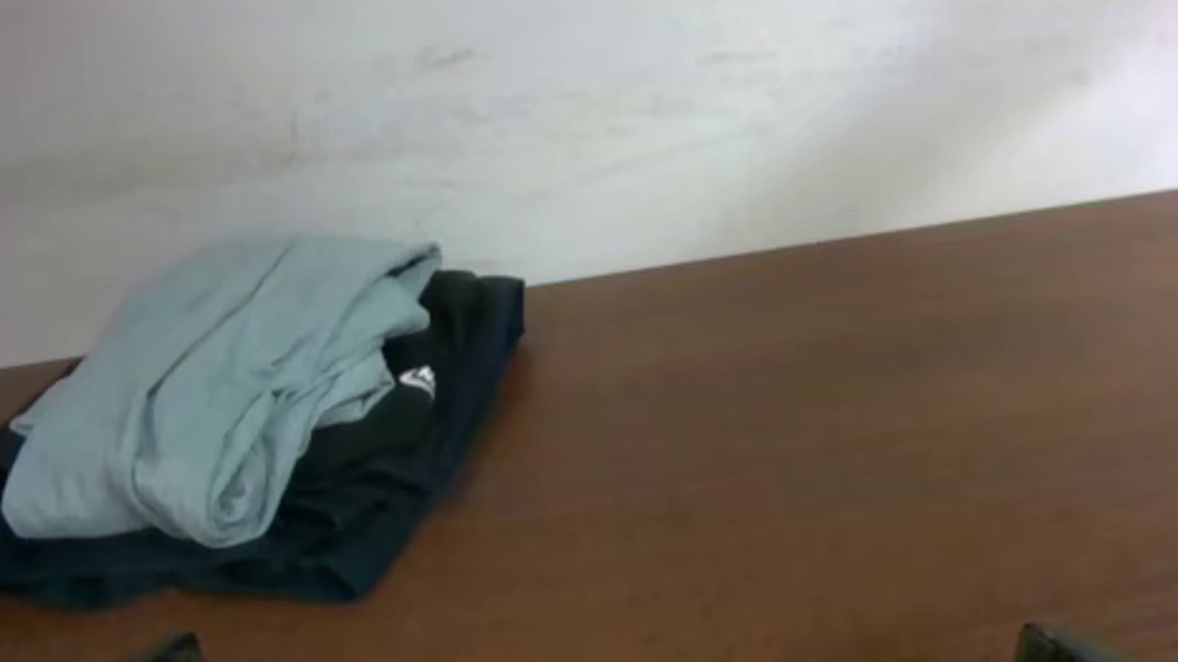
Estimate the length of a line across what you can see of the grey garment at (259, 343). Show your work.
Real size ≈ 21.1 cm
Opposite edges: (85, 536), (355, 238)
Apparent size = √((355 - 85)² + (536 - 238)²) = 402 px
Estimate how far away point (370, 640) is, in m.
0.332
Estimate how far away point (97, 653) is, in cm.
34.2
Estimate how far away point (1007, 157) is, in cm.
61.6
